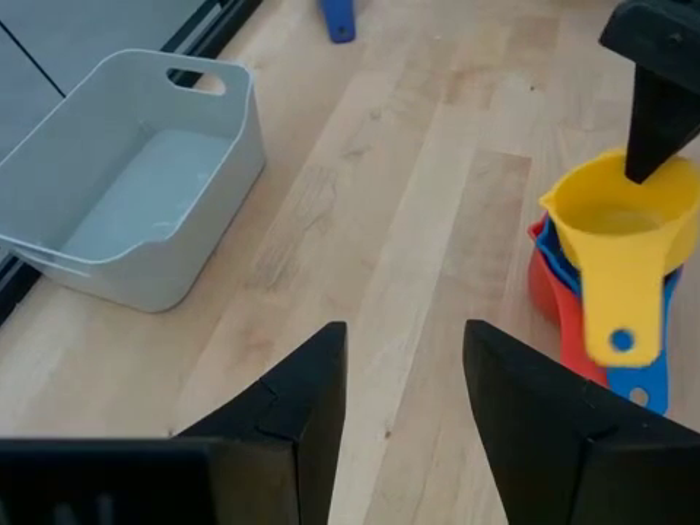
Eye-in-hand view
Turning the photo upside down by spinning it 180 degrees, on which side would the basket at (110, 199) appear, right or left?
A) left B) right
B
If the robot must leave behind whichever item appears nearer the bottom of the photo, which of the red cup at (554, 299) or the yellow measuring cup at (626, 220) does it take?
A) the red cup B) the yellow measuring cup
B
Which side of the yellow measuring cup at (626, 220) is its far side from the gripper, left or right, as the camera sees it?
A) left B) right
B
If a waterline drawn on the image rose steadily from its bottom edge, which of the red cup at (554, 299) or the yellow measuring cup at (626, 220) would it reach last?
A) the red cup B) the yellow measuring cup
B
